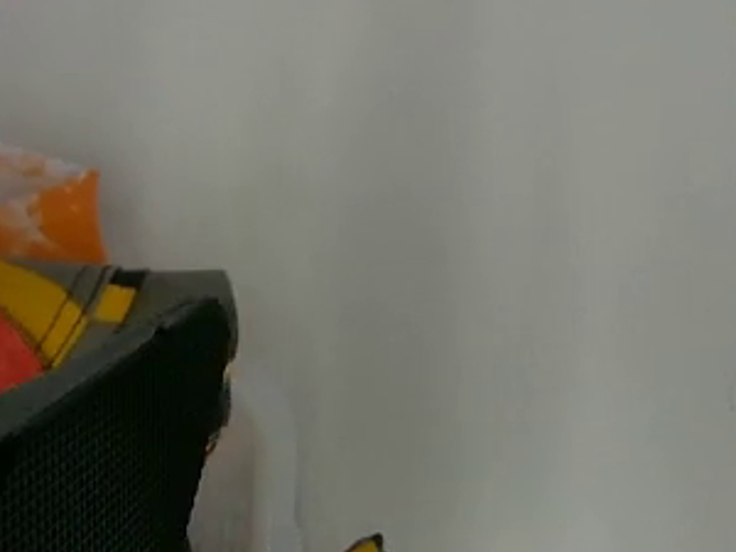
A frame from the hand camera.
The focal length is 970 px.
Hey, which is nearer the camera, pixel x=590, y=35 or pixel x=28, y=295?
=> pixel x=28, y=295
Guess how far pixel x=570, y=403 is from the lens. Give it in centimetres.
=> 48.5 cm
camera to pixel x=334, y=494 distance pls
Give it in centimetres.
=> 45.5 cm
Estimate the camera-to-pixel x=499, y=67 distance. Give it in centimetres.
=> 51.1 cm
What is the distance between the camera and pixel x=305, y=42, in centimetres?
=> 49.1 cm
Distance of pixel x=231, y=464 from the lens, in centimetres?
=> 35.7 cm
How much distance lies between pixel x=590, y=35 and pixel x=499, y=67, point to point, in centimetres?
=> 6.1 cm
